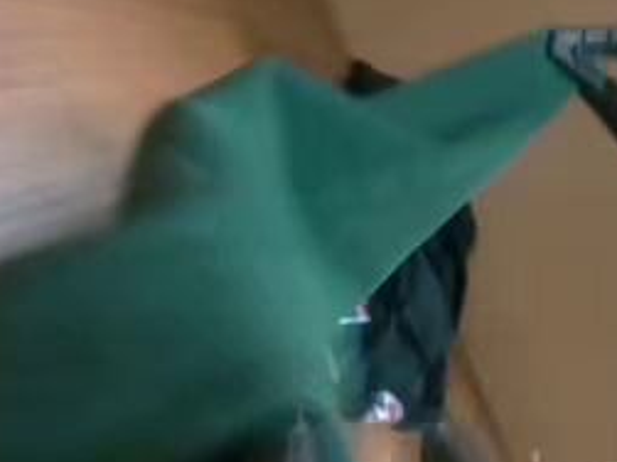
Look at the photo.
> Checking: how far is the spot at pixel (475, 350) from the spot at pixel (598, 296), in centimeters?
17.6 centimeters
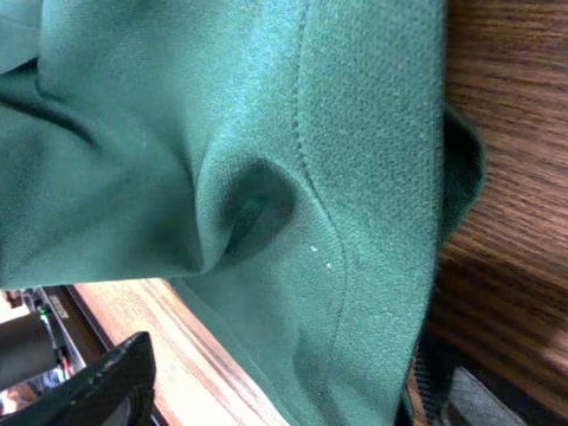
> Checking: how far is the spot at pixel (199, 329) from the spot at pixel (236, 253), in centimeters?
9.3 centimeters
